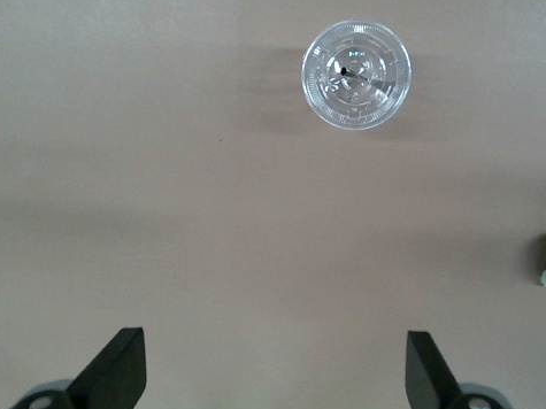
- From this vantage point, how far off is point (129,393)? Give it in m.
- 0.147 m
- Need depth of point (175,98) from the camera. Give it in m.
- 0.559 m
- Find how much deeper point (525,391) is than point (98,33) in this image. Give it in m.
- 0.084 m
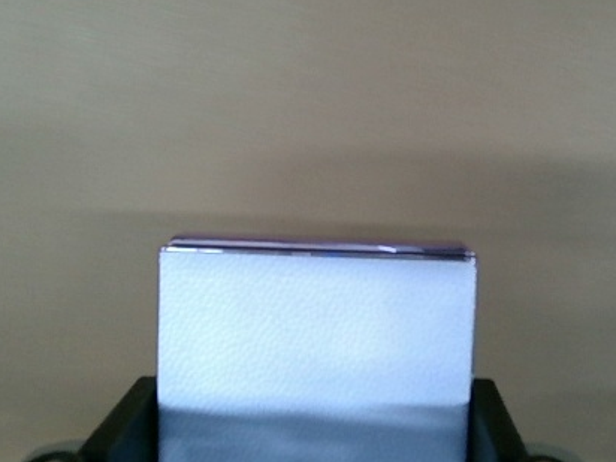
- From this vantage point, how far off is point (518,444)? Give it in m.
- 0.118 m
- Need depth of point (485,419) from the camera. Give it in m.
- 0.128 m
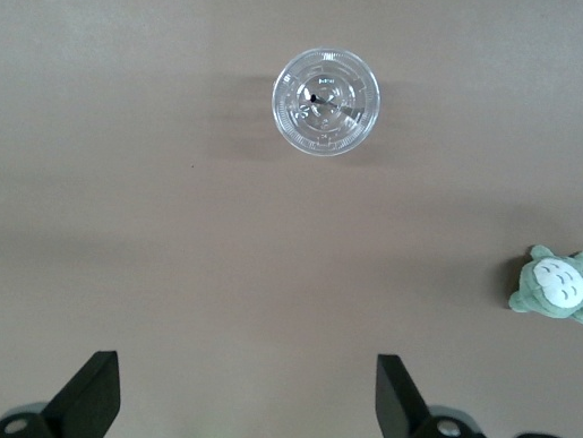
- From this vantage point, how far off is point (455,83)? Give it in m.
- 0.531 m
- Need depth of point (571,379) from the camera. Give it in m.
- 0.643 m
